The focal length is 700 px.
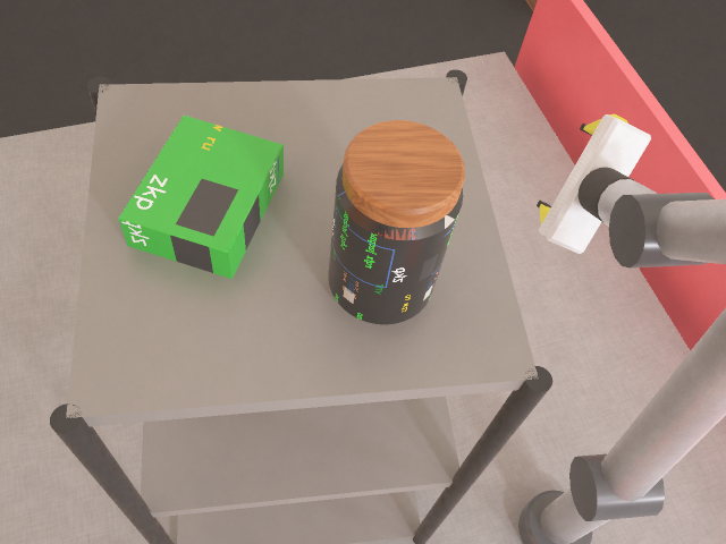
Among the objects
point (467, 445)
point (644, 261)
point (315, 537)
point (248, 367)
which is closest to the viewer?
point (248, 367)

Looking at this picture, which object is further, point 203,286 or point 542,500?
point 542,500

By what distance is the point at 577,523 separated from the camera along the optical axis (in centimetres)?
71.7

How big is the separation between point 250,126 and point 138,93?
87mm

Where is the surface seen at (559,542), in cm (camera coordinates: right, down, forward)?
(21.8, 30.0, 78.1)

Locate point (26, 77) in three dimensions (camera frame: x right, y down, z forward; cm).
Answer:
(-107.9, -62.4, 226.1)

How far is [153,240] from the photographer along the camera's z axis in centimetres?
43.1

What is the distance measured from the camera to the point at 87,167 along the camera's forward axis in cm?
105.5

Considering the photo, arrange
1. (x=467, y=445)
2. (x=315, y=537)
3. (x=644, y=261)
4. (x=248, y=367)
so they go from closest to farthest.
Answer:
(x=248, y=367) < (x=644, y=261) < (x=315, y=537) < (x=467, y=445)

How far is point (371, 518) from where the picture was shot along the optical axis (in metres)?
0.806

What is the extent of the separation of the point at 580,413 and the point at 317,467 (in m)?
0.444

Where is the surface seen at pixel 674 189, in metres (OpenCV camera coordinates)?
(0.440, -0.116, 0.996)

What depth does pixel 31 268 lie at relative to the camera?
957 mm

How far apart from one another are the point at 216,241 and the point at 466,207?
0.577 ft

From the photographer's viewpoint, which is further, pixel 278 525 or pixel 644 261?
pixel 278 525

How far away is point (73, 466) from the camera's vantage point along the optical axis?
0.823 m

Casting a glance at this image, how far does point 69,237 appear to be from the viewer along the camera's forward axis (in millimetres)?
988

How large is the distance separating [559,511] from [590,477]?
0.119 metres

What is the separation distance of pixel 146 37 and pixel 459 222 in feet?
7.288

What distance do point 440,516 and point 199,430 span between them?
251 mm

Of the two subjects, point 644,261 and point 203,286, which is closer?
point 203,286

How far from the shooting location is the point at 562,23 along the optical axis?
1159mm

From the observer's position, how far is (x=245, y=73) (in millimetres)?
2357
